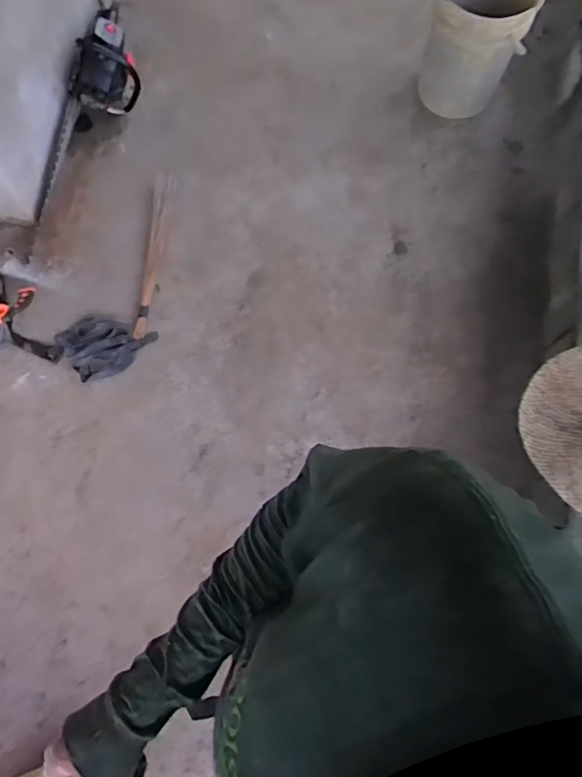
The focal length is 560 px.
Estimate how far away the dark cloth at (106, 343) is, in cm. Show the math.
Edge pixels: (81, 381), (155, 332)
Actual size ≈ 29.1 cm
Size in pixels = √((155 - 81)² + (381 - 332)²) = 89 px
Depth = focal length · actual size / size in pixels = 560 · 29.1 / 89 = 183.1 cm
